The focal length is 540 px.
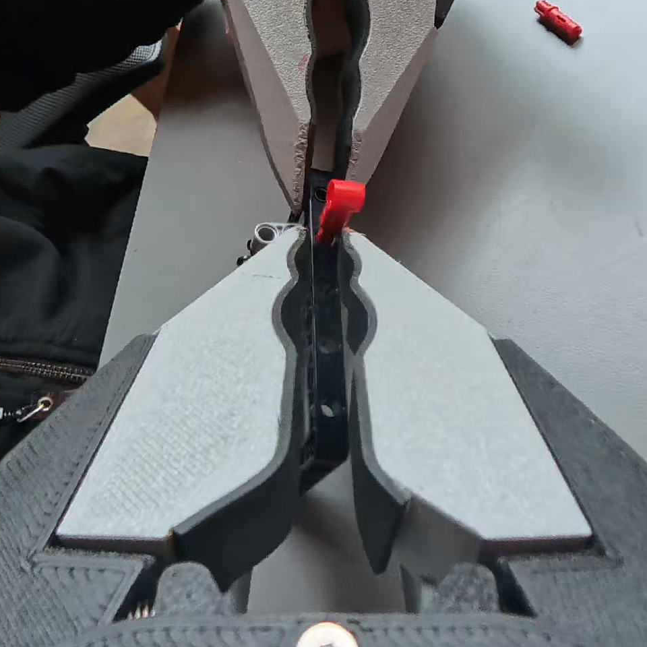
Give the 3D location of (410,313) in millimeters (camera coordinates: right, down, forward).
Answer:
(17, -3, 102)

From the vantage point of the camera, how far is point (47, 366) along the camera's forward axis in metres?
0.28

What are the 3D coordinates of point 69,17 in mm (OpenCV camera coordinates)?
(-141, -172, 292)

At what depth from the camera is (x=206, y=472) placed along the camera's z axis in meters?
0.07

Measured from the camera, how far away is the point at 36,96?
1.173ft

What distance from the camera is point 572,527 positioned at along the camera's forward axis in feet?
0.22

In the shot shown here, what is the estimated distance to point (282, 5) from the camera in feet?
0.48

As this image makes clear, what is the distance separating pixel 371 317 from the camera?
10.1 cm

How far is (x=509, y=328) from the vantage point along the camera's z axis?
0.16 m

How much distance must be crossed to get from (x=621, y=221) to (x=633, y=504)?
10.8 centimetres

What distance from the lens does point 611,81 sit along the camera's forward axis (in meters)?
0.17

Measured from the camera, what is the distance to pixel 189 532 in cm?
6.6

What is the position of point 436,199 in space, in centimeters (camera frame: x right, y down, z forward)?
(4.0, -4.5, 18.9)
